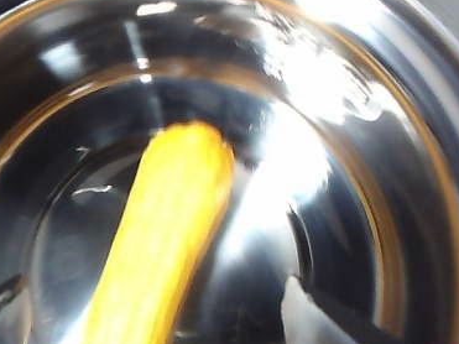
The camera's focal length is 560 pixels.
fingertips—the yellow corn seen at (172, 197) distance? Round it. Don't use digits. nine centimetres
